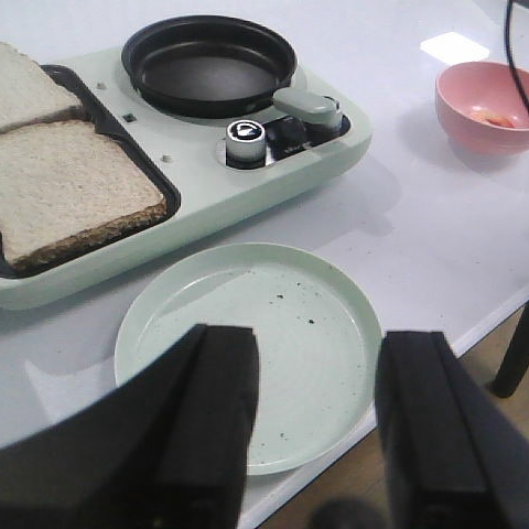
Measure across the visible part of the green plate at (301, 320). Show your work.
Actual span ≈ 18.3 cm
Edges: (156, 277), (363, 420)
Span in pixels = sqrt((363 - 156)^2 + (420 - 277)^2) = 252 px
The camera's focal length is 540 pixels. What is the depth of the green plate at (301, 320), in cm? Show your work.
Distance = focal length * actual span / span in pixels = 540 * 18.3 / 252 = 39.2 cm
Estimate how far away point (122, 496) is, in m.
0.07
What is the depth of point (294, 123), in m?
0.49
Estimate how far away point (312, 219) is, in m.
0.50
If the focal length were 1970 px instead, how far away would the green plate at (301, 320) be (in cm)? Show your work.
Distance = focal length * actual span / span in pixels = 1970 * 18.3 / 252 = 143.1 cm
